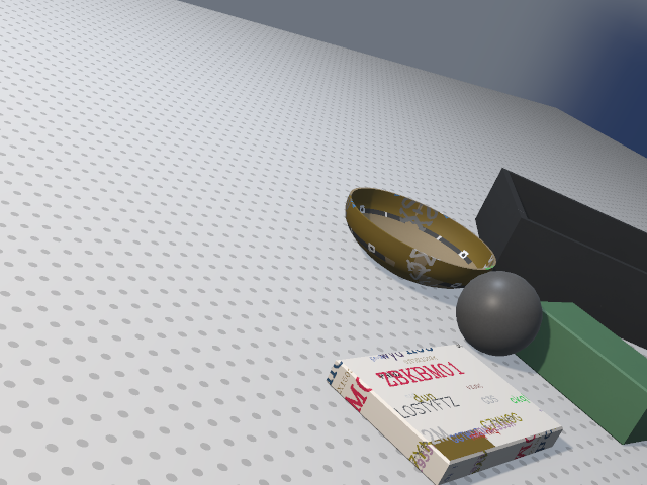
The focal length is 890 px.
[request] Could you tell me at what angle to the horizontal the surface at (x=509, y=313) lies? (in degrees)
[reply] 66
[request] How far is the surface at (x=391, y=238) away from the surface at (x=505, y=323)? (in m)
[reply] 0.068
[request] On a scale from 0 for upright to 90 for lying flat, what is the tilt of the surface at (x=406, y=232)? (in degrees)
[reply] 54
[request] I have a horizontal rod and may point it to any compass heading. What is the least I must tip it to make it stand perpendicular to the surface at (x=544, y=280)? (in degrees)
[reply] 0
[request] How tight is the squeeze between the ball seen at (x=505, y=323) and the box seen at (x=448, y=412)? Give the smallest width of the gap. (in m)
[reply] 0.016
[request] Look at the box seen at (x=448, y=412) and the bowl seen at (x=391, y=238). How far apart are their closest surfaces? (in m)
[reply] 0.052
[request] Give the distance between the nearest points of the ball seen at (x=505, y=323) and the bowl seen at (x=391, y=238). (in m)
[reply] 0.012
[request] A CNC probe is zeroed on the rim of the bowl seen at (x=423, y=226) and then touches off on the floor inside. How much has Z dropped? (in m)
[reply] 0.022
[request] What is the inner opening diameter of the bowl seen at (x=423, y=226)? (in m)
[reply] 0.079
